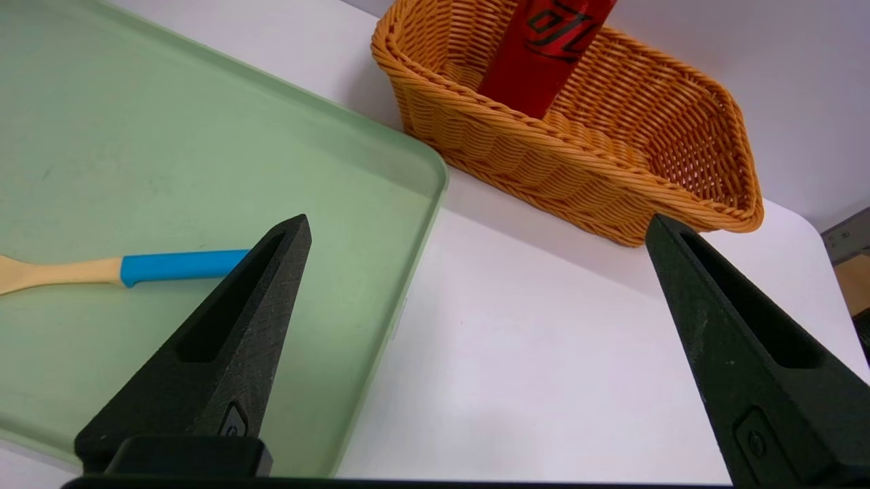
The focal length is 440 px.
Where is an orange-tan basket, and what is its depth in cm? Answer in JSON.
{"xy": [578, 169], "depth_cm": 29.6}
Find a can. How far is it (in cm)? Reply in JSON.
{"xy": [543, 47], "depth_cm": 28.7}
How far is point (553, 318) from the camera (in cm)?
30.7
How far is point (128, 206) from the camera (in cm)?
25.8
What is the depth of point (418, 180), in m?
0.338
